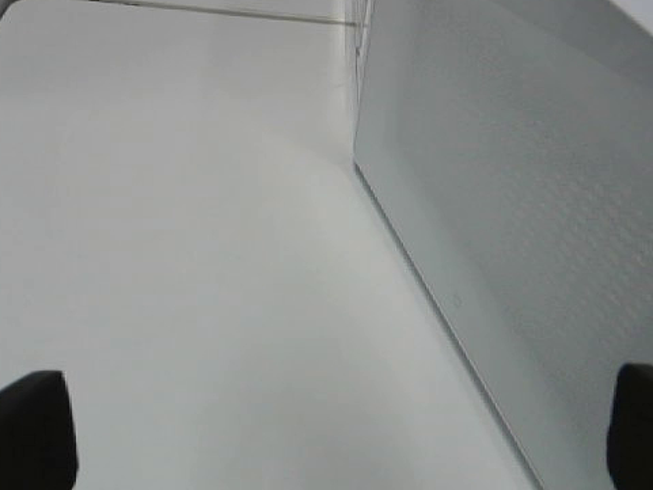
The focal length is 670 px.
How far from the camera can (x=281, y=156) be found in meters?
0.53

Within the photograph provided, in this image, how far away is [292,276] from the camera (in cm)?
45.2

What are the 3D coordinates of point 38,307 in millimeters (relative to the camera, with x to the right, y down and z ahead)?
(-178, 39, 424)

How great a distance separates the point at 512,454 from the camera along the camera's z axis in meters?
0.38

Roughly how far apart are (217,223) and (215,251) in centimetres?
2.7

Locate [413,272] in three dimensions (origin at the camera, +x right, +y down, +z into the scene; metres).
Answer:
(0.060, 0.019, 0.461)

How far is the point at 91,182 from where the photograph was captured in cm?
50.3

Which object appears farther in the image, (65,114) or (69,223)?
(65,114)

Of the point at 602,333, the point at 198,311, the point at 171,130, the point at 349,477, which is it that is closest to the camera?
the point at 602,333

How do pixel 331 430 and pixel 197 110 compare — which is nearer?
pixel 331 430

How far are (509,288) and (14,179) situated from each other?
0.36 m

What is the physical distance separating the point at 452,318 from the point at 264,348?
0.400 ft

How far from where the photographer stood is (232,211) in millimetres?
490

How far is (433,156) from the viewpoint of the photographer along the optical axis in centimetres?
40.5

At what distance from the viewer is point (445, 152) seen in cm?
38.9

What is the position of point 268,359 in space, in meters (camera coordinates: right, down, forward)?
(-0.035, 0.069, 0.408)

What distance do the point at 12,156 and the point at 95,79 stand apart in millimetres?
110

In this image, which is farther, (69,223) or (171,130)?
(171,130)

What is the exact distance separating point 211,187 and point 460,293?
0.20m

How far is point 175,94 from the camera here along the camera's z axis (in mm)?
578

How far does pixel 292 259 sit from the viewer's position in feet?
1.52

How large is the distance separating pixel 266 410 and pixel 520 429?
145 millimetres

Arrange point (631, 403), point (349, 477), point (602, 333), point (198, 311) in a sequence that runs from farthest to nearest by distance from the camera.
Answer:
point (198, 311)
point (349, 477)
point (602, 333)
point (631, 403)
